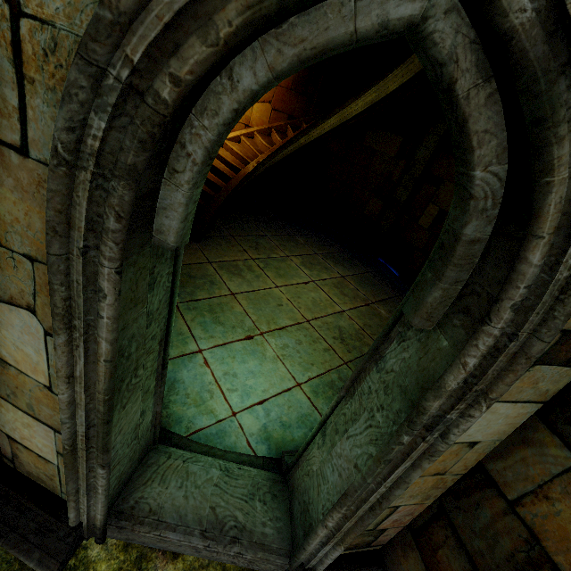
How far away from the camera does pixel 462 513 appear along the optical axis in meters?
2.08

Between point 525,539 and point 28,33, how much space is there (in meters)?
3.33

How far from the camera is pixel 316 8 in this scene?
2.79 ft

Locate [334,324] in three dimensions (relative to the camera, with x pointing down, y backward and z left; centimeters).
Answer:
(80, -591, -101)

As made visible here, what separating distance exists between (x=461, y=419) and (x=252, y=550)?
7.44 feet

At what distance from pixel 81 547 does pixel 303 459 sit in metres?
1.99

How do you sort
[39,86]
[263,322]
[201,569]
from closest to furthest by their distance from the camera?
[39,86] < [201,569] < [263,322]

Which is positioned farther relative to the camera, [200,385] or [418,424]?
[200,385]

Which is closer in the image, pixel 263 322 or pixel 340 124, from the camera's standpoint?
pixel 263 322

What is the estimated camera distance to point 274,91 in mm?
8445

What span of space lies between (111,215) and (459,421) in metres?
1.81

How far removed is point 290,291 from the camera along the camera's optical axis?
6387 millimetres

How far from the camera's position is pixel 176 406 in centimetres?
354

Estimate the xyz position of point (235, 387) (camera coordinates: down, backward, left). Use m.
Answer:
(1.43, -4.01, 0.71)

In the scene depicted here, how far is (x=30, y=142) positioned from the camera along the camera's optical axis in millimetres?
1037

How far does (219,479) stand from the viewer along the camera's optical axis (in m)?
2.83

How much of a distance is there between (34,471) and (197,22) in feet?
10.6

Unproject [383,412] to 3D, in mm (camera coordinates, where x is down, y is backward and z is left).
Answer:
(789, -1772, -607)

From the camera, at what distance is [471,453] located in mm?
1924

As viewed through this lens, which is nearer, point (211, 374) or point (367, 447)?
point (367, 447)

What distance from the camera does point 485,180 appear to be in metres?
1.08

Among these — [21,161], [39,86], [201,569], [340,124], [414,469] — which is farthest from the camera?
[340,124]

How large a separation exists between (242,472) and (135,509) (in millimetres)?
977
